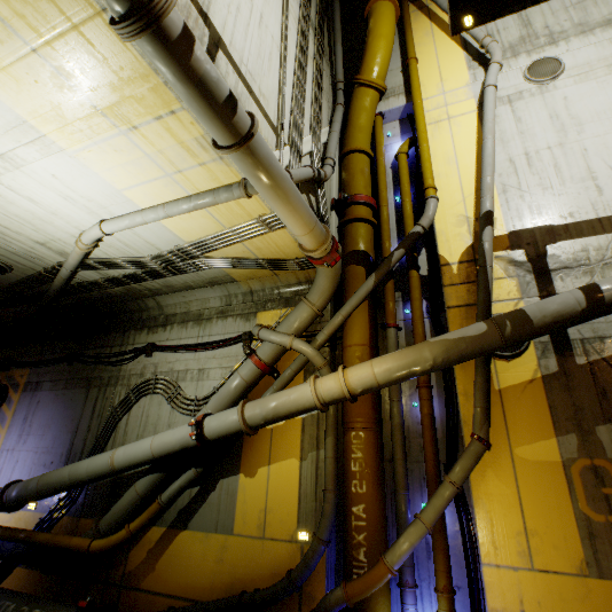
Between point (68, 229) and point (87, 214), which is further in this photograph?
point (68, 229)

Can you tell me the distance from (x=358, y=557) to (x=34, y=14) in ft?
26.5

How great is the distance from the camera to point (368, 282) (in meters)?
7.51

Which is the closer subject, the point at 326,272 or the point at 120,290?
the point at 326,272

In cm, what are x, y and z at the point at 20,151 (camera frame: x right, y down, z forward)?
(-418, -228, 535)

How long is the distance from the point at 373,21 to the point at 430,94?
248 centimetres

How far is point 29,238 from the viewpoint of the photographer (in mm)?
7592

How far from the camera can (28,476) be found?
1001 cm

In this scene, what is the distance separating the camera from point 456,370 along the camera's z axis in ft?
21.6

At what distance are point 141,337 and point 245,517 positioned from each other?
217 inches

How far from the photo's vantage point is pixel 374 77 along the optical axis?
9229 mm

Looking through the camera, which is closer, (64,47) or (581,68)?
(64,47)

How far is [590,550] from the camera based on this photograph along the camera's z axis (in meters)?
5.08

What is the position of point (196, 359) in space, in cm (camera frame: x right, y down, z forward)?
(-267, 127, 916)

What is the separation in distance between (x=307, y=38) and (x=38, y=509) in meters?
13.2

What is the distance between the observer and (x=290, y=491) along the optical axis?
7054 mm

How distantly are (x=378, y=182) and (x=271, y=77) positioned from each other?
364 centimetres

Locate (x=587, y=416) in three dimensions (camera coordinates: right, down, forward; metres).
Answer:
(4.29, 1.66, 5.59)

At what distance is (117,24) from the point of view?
10.1ft

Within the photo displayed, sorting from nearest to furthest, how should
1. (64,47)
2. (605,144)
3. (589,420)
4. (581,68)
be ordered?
(64,47) < (589,420) < (605,144) < (581,68)

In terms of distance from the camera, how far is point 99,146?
517cm

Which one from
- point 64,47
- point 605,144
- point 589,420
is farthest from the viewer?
point 605,144

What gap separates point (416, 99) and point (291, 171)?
5174mm
